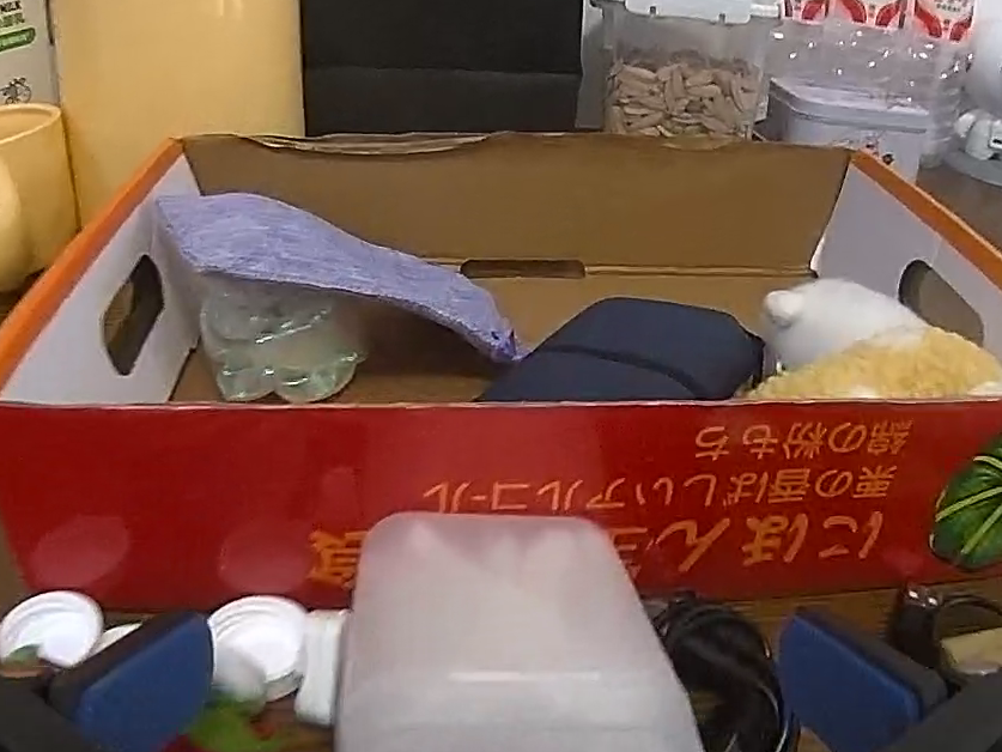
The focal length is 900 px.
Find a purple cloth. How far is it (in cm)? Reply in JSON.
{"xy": [326, 260], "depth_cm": 29.5}
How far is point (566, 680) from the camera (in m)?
0.15
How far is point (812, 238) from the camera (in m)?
0.43
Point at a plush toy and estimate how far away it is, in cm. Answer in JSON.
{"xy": [876, 344], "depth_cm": 26.1}
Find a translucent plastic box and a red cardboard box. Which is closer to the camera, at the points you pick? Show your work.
Translucent plastic box: pixel (511, 697), depth ≈ 14.8 cm
Red cardboard box: pixel (565, 505), depth ≈ 21.7 cm
Comparison: 14.8 < 21.7
Closer to the camera: translucent plastic box
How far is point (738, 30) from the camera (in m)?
0.51
